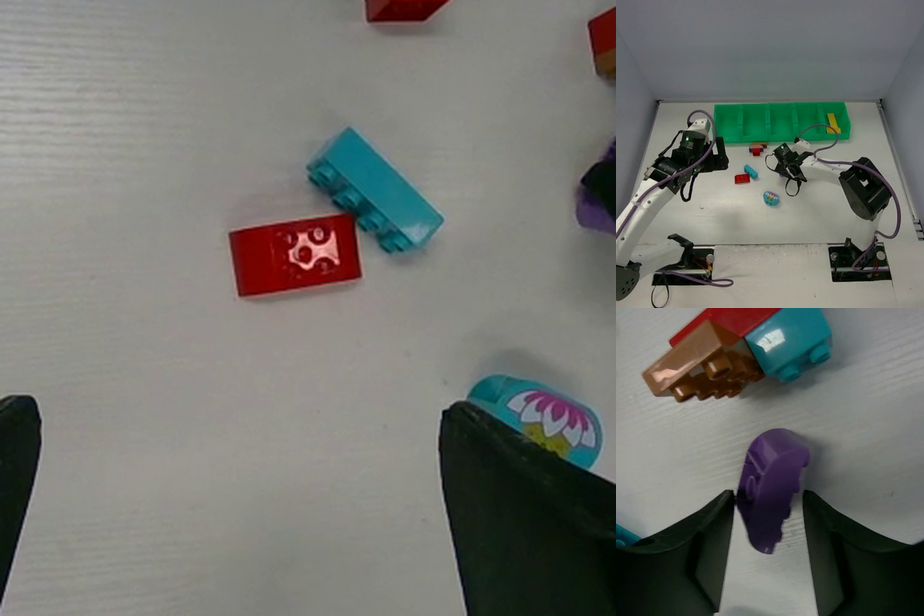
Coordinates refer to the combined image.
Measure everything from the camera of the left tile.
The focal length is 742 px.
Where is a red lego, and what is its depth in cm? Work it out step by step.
Location: (295, 256)
Endpoints: (232, 265), (356, 246)
Span in the image = sqrt((356 - 232)^2 + (265 - 246)^2) = 125 px
True span: about 5.9 cm
Depth = focal length * true span / span in the image = 742 * 5.9 / 125 = 35.0 cm
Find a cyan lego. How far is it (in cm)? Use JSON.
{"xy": [375, 191], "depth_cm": 33.8}
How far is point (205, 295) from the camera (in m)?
0.355
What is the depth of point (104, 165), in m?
0.343
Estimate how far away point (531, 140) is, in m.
0.386
